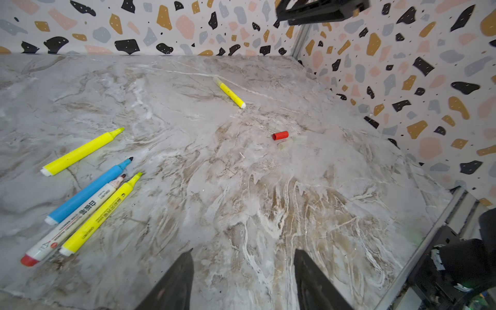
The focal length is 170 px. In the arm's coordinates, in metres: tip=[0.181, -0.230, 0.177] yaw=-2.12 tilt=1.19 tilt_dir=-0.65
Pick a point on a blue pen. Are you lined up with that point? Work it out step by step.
Blue pen: pixel (86, 193)
Spot straight below the gripper: (207, 299)
Error right in the image: about -0.182 m
Error up in the image: about 0.106 m
Image right, in the arm's axes = (cos(yaw), sin(yaw)) = (cos(-2.12), sin(-2.12)) = (-0.522, -0.853)
Image up, in the arm's axes = (-sin(yaw), cos(yaw)) = (0.853, -0.522)
Move = error right * image right + error up * image up = -0.182 * (-0.522, -0.853) + 0.106 * (0.853, -0.522) = (0.185, 0.100) m
Target = tip + move = (0.181, -0.230) + (0.185, 0.100) = (0.366, -0.130) m
Distance to move = sqrt(0.185^2 + 0.100^2) = 0.210 m
Lined up (within 0.02 m)? 0.210 >= 0.02, so no
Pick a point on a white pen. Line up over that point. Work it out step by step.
White pen: pixel (76, 218)
Spot straight below the gripper: (207, 299)
Error right in the image: about -0.175 m
Error up in the image: about 0.072 m
Image right, in the arm's axes = (cos(yaw), sin(yaw)) = (cos(-2.12), sin(-2.12)) = (-0.522, -0.853)
Image up, in the arm's axes = (-sin(yaw), cos(yaw)) = (0.853, -0.522)
Move = error right * image right + error up * image up = -0.175 * (-0.522, -0.853) + 0.072 * (0.853, -0.522) = (0.153, 0.112) m
Target = tip + move = (0.181, -0.230) + (0.153, 0.112) = (0.334, -0.118) m
Distance to move = sqrt(0.153^2 + 0.112^2) = 0.190 m
Lined up before moving (within 0.02 m)? 0.190 >= 0.02, so no
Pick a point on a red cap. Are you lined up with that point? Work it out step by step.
Red cap: pixel (280, 135)
Spot straight below the gripper: (207, 299)
Error right in the image: about 0.129 m
Error up in the image: about 0.293 m
Image right, in the arm's axes = (cos(yaw), sin(yaw)) = (cos(-2.12), sin(-2.12)) = (-0.522, -0.853)
Image up, in the arm's axes = (-sin(yaw), cos(yaw)) = (0.853, -0.522)
Move = error right * image right + error up * image up = 0.129 * (-0.522, -0.853) + 0.293 * (0.853, -0.522) = (0.183, -0.263) m
Target = tip + move = (0.181, -0.230) + (0.183, -0.263) = (0.364, -0.493) m
Distance to move = sqrt(0.183^2 + (-0.263)^2) = 0.320 m
Lined up (within 0.02 m)? 0.320 >= 0.02, so no
